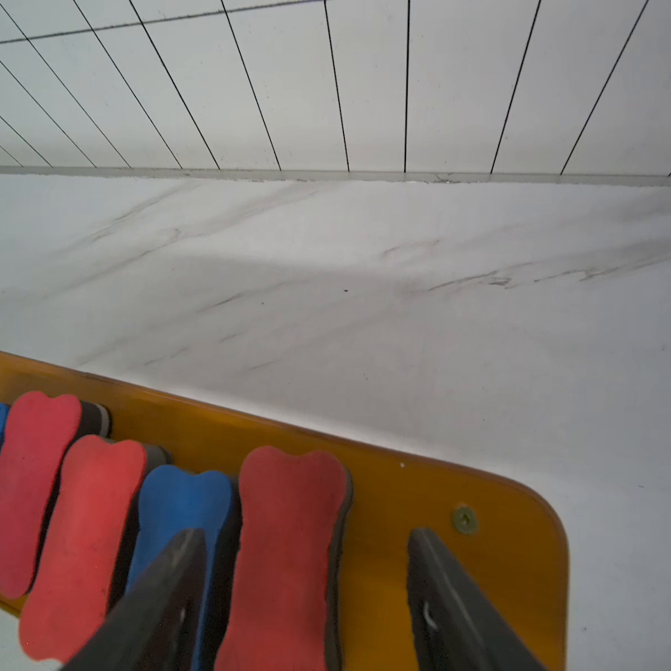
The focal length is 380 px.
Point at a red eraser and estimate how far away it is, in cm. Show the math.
Position in the image: (294, 490)
Endpoints: (236, 558), (338, 565)
Apparent size = sqrt((338 - 236)^2 + (565 - 558)^2) = 102 px
Physical size: about 3.3 cm
Depth = focal length * physical size / apparent size = 380 * 3.3 / 102 = 12.3 cm
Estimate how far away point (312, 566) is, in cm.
11.8
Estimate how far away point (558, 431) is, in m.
0.259
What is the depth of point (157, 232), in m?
0.419
